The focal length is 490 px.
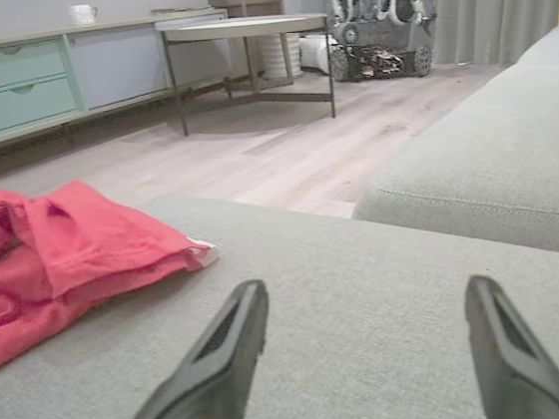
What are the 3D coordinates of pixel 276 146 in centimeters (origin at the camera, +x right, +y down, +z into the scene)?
(-0.8, -26.3, 213.1)

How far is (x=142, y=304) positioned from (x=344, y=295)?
15.4 cm

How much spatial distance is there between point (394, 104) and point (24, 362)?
8.196 feet

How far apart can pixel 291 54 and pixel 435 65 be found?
3.571 feet

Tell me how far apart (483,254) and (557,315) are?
0.11 meters

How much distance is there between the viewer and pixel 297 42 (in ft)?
12.09

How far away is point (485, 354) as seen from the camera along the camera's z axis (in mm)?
82

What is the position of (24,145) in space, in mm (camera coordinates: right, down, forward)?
(-1217, -302, 2623)

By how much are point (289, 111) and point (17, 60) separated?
120.1 cm

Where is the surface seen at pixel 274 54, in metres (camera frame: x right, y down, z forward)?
(-0.023, -1.024, 3.414)

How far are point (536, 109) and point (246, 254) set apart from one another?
63.8 cm

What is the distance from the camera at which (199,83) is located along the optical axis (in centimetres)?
289.5

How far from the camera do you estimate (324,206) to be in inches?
58.01

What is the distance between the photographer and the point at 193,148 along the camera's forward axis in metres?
2.25

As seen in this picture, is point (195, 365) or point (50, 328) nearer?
point (195, 365)

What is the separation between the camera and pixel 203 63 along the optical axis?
9.537 ft

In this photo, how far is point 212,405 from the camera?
78 mm

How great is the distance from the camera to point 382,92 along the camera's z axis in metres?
2.95

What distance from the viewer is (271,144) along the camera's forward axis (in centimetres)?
217.0

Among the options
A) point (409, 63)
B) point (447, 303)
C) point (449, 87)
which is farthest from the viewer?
point (409, 63)

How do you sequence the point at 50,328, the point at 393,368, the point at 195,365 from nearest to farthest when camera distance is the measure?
the point at 195,365, the point at 393,368, the point at 50,328

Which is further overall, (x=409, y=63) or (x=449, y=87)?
(x=409, y=63)
